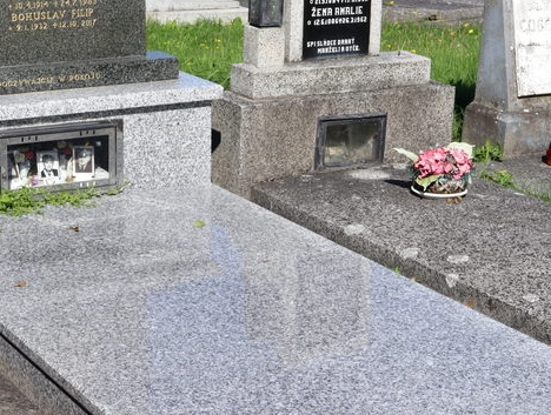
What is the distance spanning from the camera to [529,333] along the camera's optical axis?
5190 mm

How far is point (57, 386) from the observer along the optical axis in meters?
4.35

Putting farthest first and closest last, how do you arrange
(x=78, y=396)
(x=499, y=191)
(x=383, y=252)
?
1. (x=499, y=191)
2. (x=383, y=252)
3. (x=78, y=396)

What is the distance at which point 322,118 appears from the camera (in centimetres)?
733

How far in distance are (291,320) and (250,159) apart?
7.82ft

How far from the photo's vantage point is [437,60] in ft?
34.4

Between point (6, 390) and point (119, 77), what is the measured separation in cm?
265

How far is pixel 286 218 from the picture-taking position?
6774mm

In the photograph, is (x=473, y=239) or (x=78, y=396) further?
(x=473, y=239)

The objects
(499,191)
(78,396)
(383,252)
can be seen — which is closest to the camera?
(78,396)

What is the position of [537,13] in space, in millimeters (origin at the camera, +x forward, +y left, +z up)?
(8037, -1728, 1281)

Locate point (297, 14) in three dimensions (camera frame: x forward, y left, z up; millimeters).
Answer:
(7330, -131, 1162)

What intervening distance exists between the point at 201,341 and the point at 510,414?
1200 mm

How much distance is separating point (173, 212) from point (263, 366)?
2.01 meters

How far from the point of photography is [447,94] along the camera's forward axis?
769 centimetres

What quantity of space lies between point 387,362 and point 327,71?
3154 mm

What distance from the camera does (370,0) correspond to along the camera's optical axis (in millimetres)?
7534

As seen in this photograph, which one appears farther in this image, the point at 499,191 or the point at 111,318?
the point at 499,191

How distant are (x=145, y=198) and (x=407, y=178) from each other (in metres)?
1.67

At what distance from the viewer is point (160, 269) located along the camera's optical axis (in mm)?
5387

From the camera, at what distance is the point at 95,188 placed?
655cm

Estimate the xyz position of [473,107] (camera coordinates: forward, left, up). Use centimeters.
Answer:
(823, -134, 68)

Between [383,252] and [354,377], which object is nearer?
[354,377]
